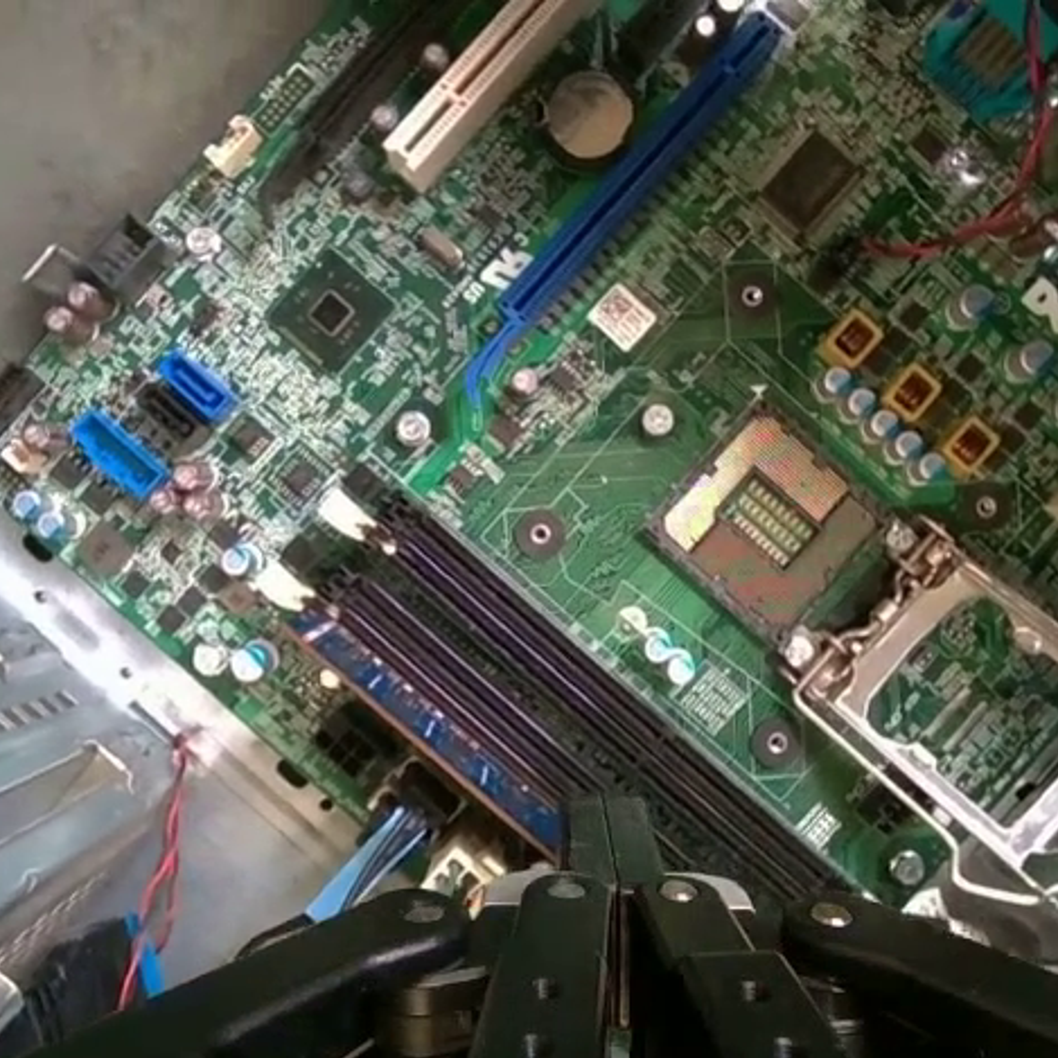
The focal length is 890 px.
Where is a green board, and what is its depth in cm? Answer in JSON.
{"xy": [567, 452], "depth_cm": 21.1}
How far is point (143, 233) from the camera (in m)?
0.201
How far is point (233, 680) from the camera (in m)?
0.213
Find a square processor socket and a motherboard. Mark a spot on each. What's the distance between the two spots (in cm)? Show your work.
Square processor socket: at (768, 524), depth ~ 21.1 cm
Motherboard: at (711, 411), depth ~ 21.2 cm
Gap across the image ~ 3.0 cm
Depth gap = 21.2 - 21.1 = 0.1 cm
Total distance = sqrt(gap across the image**2 + depth gap**2) = sqrt(3.0**2 + 0.1**2) = 3.0 cm
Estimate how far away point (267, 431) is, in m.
0.211
